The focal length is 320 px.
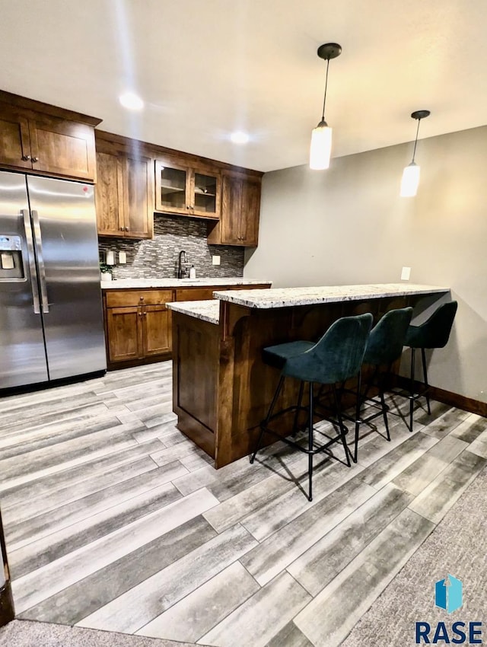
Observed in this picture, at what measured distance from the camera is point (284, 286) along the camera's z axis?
4.50 m

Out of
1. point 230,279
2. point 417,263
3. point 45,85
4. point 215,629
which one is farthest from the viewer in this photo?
point 230,279

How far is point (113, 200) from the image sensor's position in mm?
3402

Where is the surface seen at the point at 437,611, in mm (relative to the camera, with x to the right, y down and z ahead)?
(751, 1116, 1256)

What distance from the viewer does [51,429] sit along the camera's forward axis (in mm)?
2381

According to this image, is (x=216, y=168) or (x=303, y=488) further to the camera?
(x=216, y=168)

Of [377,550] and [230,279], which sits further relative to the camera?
[230,279]

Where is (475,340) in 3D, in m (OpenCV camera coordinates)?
(2.05, 0.15, 2.86)

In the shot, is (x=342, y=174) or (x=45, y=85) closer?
(x=45, y=85)

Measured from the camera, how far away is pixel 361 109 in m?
2.49

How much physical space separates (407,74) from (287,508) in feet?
8.65

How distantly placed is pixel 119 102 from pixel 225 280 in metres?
2.33

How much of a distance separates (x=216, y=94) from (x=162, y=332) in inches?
93.8

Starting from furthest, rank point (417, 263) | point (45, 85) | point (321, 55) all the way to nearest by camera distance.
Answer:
point (417, 263) → point (45, 85) → point (321, 55)

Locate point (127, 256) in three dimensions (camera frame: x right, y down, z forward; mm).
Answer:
(-1406, -807, 3926)

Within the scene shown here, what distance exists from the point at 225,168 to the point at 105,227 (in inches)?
69.7

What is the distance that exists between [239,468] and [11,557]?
1.16 meters

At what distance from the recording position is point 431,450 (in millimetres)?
2318

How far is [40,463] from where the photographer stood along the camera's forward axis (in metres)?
2.00

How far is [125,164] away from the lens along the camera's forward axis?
135 inches

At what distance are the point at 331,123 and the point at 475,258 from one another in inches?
66.8

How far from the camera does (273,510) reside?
1705mm

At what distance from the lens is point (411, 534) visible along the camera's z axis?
62.8 inches
